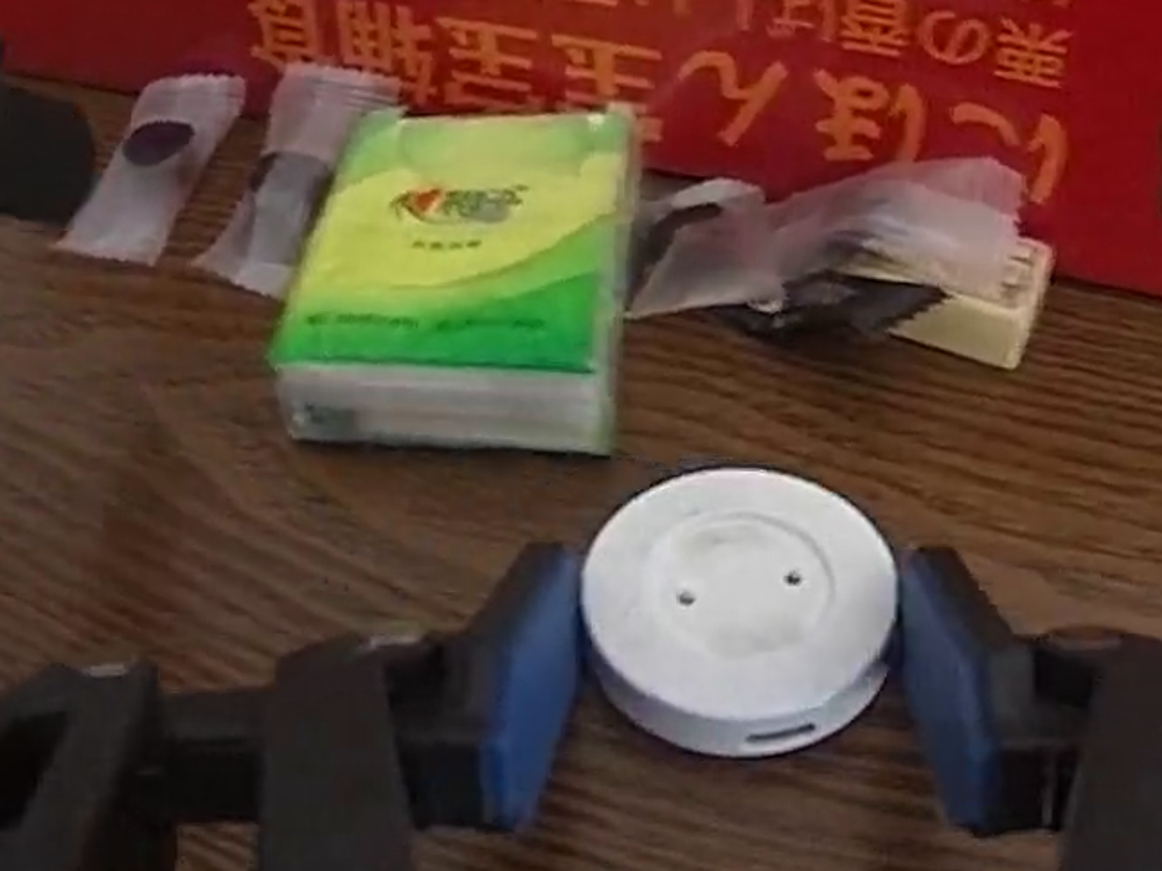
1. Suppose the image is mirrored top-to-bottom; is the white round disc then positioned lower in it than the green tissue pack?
No.
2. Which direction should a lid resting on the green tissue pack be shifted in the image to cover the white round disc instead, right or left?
Right.
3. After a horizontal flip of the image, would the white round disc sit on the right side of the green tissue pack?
No.
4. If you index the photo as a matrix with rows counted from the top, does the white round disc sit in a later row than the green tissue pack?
Yes.
